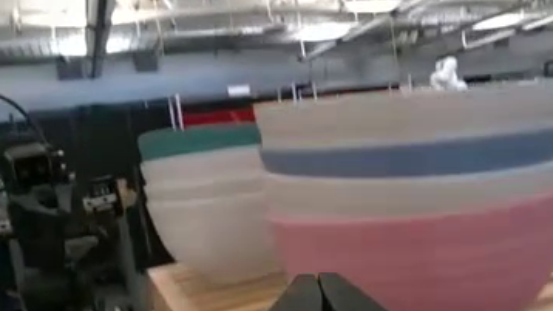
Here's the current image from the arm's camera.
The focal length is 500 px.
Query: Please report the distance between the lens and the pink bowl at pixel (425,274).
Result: ~0.20 meters
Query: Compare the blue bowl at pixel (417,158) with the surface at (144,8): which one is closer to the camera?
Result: the blue bowl at pixel (417,158)
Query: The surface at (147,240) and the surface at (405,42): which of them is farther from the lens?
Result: the surface at (405,42)
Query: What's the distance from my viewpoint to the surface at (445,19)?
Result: ~5.54 meters
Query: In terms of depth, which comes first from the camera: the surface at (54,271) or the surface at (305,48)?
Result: the surface at (54,271)
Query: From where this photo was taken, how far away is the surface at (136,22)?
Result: ~4.93 meters
